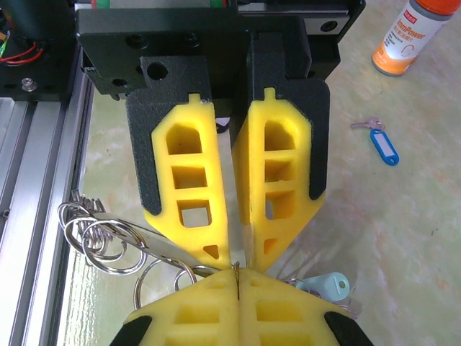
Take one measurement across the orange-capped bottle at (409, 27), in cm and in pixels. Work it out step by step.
Real size ~ 4.9 cm
Edges: (397, 16), (427, 42)
Size in pixels = sqrt((427 - 397)**2 + (42 - 16)**2) = 40 px
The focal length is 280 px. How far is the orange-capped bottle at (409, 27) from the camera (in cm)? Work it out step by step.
Distance from the camera = focal length * real size / size in pixels = 280 * 4.9 / 40 = 34.3 cm
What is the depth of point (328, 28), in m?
0.106
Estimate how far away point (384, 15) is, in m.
0.475
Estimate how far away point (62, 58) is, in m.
0.300
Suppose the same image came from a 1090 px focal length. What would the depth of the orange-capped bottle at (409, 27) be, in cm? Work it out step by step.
Distance from the camera = focal length * real size / size in pixels = 1090 * 4.9 / 40 = 133.5 cm
